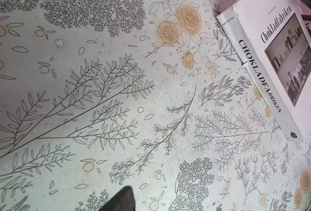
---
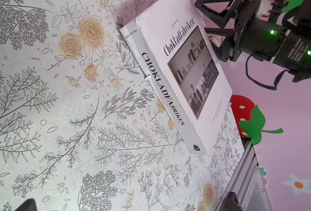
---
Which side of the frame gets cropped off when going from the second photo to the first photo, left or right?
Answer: Right.
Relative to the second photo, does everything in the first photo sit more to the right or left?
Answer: Right.
